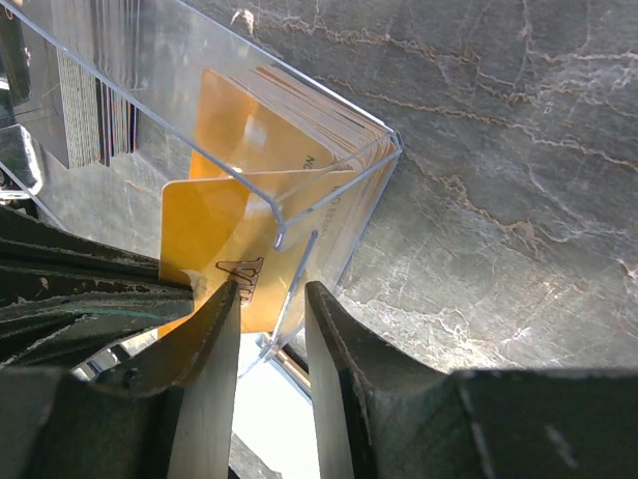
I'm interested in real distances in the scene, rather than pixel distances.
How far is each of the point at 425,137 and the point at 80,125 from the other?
157mm

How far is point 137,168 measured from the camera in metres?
0.248

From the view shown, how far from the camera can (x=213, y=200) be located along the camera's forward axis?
123 millimetres

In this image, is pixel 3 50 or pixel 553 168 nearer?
pixel 553 168

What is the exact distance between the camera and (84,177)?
0.976 feet

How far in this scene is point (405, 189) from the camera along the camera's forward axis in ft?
0.500

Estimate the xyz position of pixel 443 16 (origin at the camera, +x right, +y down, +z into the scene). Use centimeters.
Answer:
(3.3, -6.0, 12.2)

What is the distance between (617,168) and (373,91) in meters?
0.069

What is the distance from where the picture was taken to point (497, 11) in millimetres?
115

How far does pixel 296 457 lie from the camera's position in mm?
272

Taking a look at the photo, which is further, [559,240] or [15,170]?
[15,170]

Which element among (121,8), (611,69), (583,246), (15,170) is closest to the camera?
(611,69)

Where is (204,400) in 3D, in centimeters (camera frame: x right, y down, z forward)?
(-1.9, 2.6, 7.2)

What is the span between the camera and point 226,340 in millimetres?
101

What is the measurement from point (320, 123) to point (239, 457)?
29.7cm

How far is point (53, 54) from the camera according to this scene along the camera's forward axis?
17.5 centimetres

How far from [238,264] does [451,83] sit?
82 millimetres

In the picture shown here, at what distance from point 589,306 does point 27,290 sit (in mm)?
148

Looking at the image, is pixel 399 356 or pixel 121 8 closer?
pixel 399 356

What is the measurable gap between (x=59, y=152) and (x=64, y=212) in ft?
0.524

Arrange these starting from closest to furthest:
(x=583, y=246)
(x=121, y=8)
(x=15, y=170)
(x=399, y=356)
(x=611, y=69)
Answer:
1. (x=399, y=356)
2. (x=611, y=69)
3. (x=583, y=246)
4. (x=121, y=8)
5. (x=15, y=170)

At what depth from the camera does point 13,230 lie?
3.90 inches

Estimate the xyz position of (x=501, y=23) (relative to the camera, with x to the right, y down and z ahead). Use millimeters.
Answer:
(45, -54, 115)
